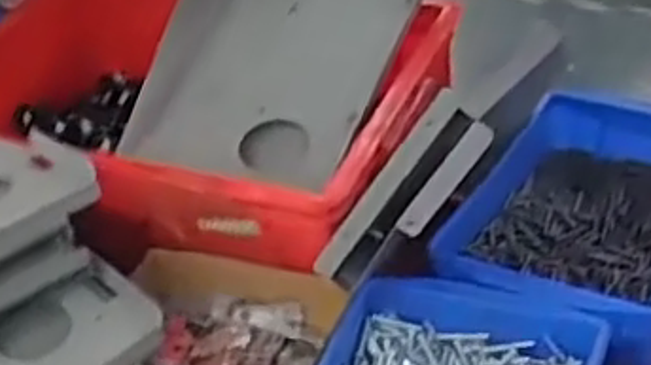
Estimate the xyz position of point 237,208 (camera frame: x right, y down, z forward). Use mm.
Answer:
(-63, 19, 817)

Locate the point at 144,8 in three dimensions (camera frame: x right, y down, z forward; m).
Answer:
(-0.173, -0.167, 1.104)

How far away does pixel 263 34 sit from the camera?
0.965m

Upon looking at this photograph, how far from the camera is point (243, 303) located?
869 mm

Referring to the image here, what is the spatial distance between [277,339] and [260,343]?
13 millimetres

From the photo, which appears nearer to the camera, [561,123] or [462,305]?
[462,305]

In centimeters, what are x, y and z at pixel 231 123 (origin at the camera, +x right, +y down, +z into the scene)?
(-7.8, -4.9, 96.0)

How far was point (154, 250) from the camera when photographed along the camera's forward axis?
86.4cm

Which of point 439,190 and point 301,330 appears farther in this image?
point 301,330

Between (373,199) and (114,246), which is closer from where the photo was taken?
(373,199)

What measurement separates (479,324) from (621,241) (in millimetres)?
181

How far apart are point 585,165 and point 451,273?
0.716 ft

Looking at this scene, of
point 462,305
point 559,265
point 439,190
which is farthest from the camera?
point 559,265

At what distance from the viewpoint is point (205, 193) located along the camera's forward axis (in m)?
0.823

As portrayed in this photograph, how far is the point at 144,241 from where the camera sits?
88.8cm

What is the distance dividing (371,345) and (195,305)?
148 mm

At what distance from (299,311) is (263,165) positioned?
0.433 feet

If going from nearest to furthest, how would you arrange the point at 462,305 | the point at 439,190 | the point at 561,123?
the point at 439,190 → the point at 462,305 → the point at 561,123

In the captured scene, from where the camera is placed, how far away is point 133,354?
2.556 ft

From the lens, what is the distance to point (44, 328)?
30.42 inches

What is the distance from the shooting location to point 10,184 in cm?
80.5

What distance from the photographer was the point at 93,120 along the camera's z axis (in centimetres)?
107.0

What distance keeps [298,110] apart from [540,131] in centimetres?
20.6
